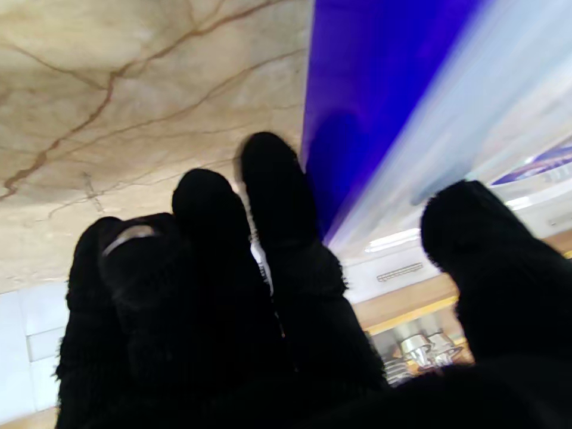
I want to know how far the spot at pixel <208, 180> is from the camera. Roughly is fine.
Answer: Looks like 104 mm.
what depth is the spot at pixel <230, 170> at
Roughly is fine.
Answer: The depth is 209 mm.
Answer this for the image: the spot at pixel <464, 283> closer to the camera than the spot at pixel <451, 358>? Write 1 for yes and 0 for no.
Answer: 1
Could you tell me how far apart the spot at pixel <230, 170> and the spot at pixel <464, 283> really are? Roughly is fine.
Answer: About 154 mm.
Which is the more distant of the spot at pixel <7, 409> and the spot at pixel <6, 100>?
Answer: I'd go with the spot at pixel <7, 409>.
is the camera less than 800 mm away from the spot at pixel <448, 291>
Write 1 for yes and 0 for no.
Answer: 1
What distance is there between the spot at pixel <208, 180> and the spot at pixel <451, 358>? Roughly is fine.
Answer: It's about 461 mm.
